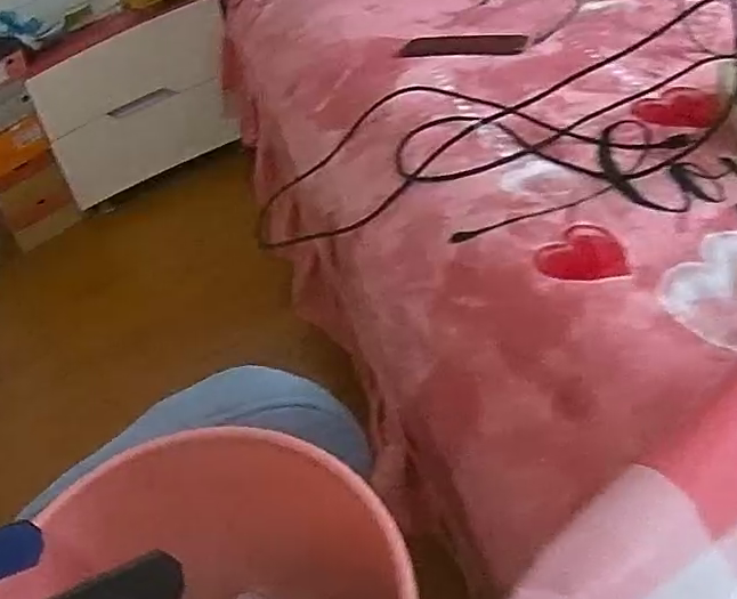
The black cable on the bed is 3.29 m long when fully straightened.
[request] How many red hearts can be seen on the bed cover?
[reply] Two red hearts can be seen.
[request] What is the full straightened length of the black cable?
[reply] 3.29 m
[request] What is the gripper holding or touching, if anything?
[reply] Its jaws overlap the pink round container in view, but it isn't clear whether they are gripping it.
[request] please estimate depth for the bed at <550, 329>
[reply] Looks like 34 centimeters.
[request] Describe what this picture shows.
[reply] A bedroom with a pink heart-patterned bed cover, a long black cable lying on it, a white drawer unit nearby and a pink round container in the foreground.
